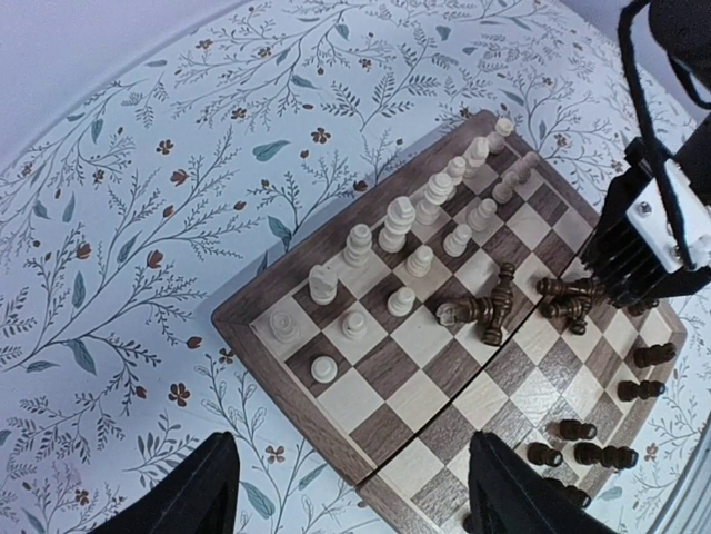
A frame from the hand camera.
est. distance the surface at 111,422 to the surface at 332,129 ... 0.299 metres.
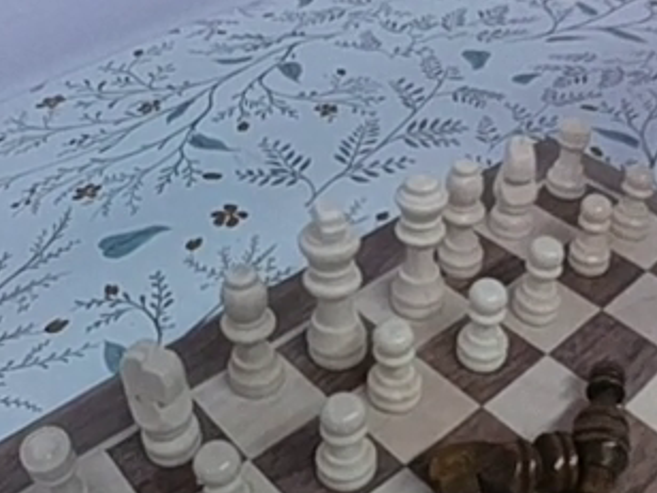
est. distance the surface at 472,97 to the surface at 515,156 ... 0.175 metres.
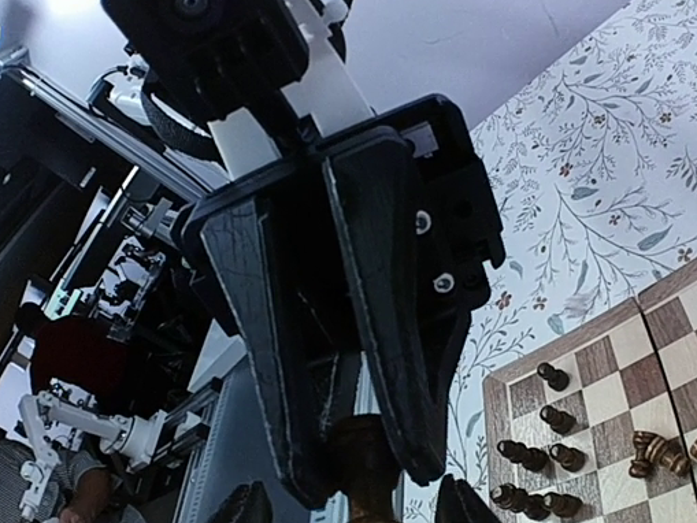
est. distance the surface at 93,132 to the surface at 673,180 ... 0.911 metres.
